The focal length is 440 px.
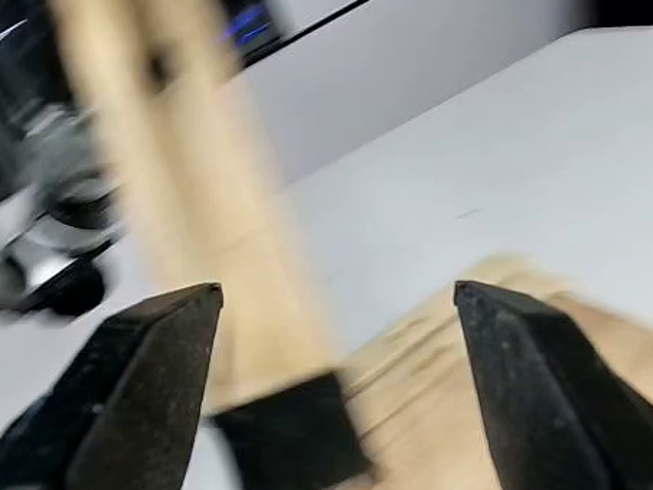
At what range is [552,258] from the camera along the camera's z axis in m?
0.332

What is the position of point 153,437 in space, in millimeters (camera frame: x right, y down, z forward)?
(-27, 30, 69)

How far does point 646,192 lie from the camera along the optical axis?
341 millimetres

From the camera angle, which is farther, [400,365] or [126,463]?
[400,365]

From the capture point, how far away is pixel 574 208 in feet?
1.216

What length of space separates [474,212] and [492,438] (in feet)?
1.291

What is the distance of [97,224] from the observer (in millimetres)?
381

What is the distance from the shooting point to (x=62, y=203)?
36.7cm

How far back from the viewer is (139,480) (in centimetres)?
6.5

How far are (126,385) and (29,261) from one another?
391 millimetres

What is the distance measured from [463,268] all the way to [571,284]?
0.095 metres

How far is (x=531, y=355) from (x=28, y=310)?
429mm

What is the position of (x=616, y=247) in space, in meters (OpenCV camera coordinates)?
(0.213, 0.001, 0.309)

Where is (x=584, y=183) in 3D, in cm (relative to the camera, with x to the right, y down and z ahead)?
(23.8, -5.7, 39.3)

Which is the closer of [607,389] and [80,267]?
[607,389]

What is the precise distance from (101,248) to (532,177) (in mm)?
419

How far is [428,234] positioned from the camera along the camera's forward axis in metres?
0.457

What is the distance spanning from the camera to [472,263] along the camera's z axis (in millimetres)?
380

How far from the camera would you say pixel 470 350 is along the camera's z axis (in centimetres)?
9.3

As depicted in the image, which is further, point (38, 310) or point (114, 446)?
point (38, 310)
